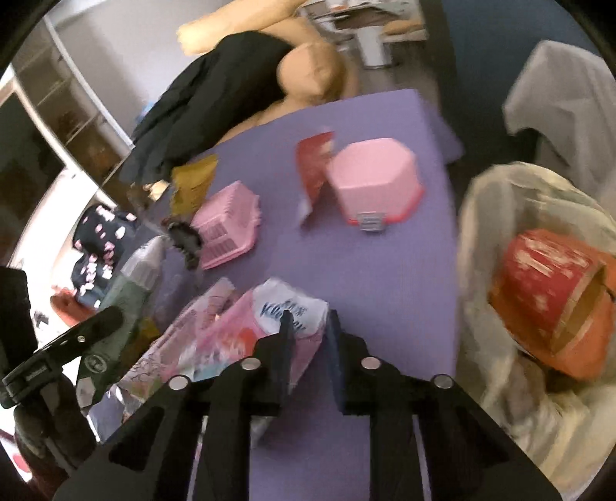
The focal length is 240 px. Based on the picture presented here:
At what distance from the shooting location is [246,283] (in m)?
0.179

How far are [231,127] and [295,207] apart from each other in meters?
0.490

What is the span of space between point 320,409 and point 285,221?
0.149m

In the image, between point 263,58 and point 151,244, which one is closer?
point 151,244

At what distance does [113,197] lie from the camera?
132.6cm

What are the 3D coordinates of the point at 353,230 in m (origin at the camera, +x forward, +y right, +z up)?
(0.164, 0.031, 0.020)

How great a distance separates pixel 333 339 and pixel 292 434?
2.53 inches

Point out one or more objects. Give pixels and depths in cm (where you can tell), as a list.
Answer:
- trash bag (501,239): 17.1 cm
- pink tissue pack (277,320)

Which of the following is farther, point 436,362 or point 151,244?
point 151,244

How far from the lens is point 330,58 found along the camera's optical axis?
36.7cm

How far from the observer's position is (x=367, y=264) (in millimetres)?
145

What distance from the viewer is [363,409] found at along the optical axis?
66 mm

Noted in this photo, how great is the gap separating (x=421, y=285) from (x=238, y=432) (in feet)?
0.376

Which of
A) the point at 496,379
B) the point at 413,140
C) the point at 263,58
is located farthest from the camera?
the point at 263,58

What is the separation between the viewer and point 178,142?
48.1cm

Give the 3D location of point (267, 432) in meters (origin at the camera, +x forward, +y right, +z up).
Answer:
(0.108, -0.023, -0.099)

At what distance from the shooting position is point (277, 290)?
0.138m

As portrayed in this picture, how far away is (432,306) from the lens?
113mm
